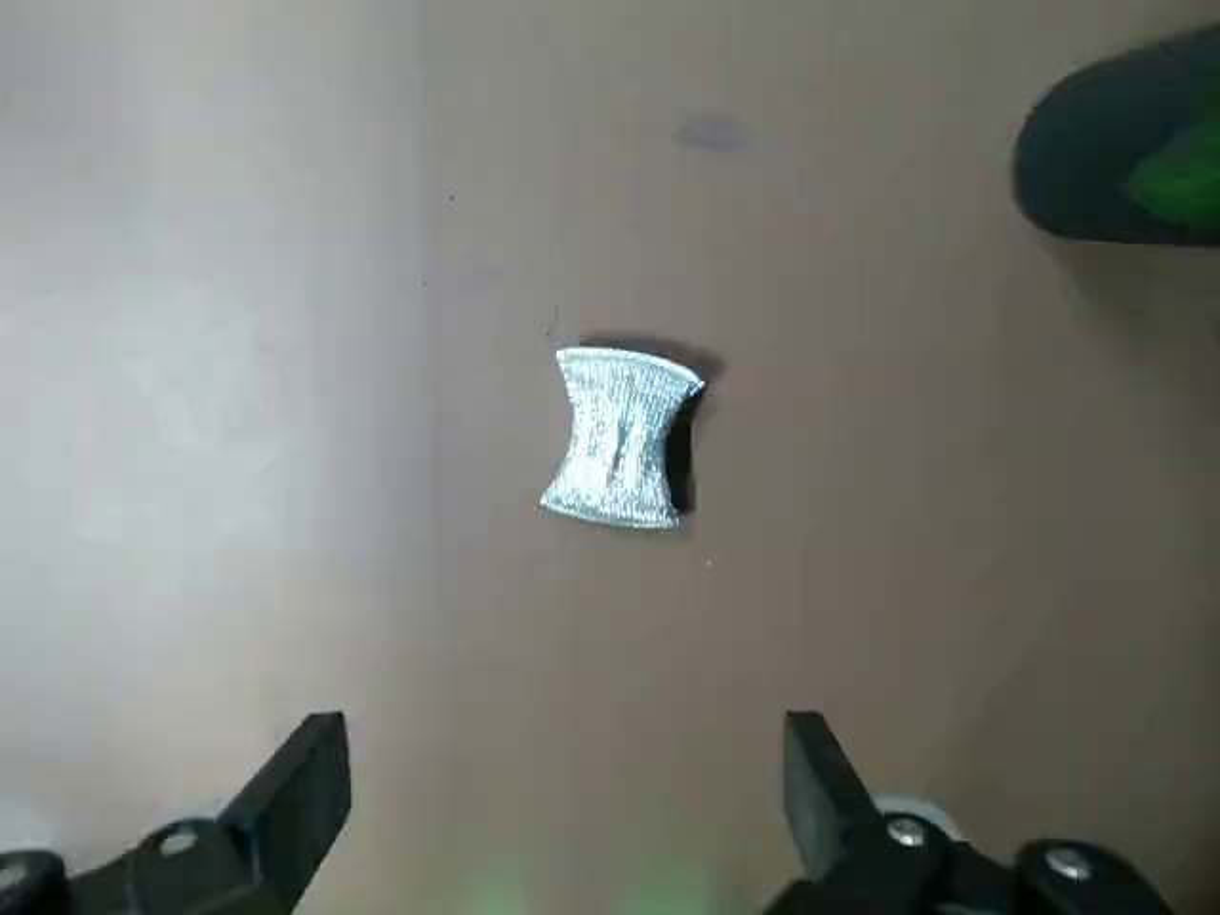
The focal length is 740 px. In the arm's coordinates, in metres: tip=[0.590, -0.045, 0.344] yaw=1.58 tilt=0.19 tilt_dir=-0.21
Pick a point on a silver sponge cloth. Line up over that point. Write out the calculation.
Silver sponge cloth: at (624, 391)
Where the gripper would land: (622, 393)
Offset right in the image ≈ 0.001 m
Offset up in the image ≈ 0.001 m
Image right, in the arm's axes = (cos(yaw), sin(yaw)) = (cos(1.58), sin(1.58)) = (-0.009, 1.000)
Image up, in the arm's axes = (-sin(yaw), cos(yaw)) = (-1.000, -0.009)
Move = offset right × image right + offset up × image up = 0.001 × (-0.009, 1.000) + 0.001 × (-1.000, -0.009) = (-0.001, 0.001) m
New position = tip + move = (0.590, -0.045) + (-0.001, 0.001) = (0.589, -0.044) m
Length of the move = √((-0.001)² + 0.001²) = 0.001 m
Already lined up (within 0.02 m)? 0.001 < 0.02, so yes
